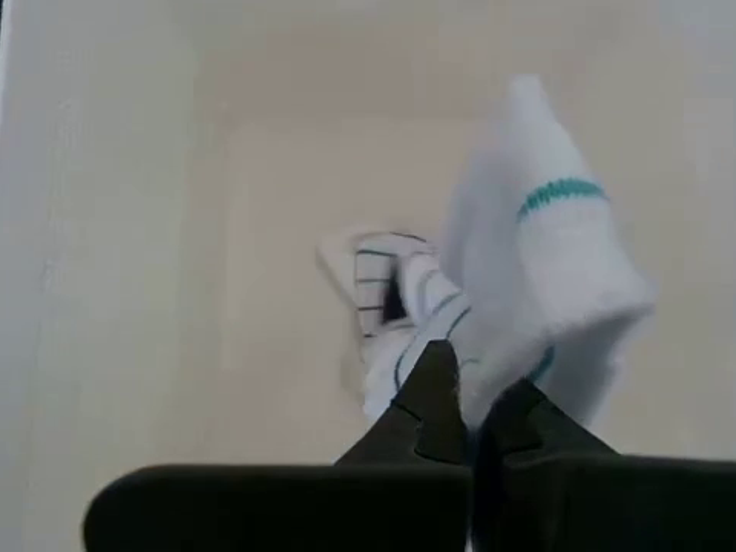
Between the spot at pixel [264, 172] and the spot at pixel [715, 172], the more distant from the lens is the spot at pixel [264, 172].
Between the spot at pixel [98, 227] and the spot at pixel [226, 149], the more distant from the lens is the spot at pixel [226, 149].
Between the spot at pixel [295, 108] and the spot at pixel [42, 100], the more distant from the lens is the spot at pixel [295, 108].
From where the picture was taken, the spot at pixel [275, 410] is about thirty-seven centimetres away.
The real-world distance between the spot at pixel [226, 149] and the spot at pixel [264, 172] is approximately three centimetres.
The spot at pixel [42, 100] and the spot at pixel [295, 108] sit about twenty-one centimetres from each other.
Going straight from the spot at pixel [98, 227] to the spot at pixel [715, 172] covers twenty-nine centimetres.
